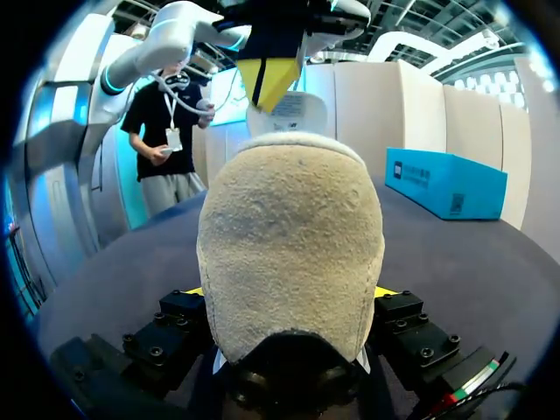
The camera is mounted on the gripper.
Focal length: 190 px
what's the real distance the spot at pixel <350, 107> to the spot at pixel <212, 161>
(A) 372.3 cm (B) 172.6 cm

B

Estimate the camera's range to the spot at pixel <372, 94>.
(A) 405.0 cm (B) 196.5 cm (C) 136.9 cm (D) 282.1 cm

C

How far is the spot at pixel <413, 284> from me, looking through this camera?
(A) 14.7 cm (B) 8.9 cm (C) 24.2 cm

A

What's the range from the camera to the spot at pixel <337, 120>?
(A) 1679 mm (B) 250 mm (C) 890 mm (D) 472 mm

A

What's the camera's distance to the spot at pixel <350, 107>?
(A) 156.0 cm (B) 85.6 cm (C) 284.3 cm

A

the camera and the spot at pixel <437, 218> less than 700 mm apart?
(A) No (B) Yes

B

